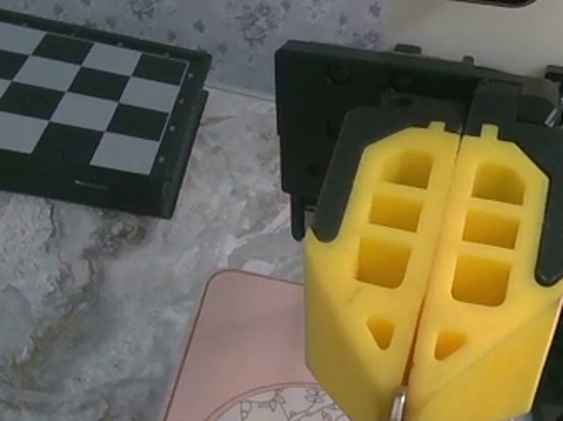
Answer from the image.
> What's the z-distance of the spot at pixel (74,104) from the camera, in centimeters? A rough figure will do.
54
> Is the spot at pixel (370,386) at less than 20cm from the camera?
Yes.
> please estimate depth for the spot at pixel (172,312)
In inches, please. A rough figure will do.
18
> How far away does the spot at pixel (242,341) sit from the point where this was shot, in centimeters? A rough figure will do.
34
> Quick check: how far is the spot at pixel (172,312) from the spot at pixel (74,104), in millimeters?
192
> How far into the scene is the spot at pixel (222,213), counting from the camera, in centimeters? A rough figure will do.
54
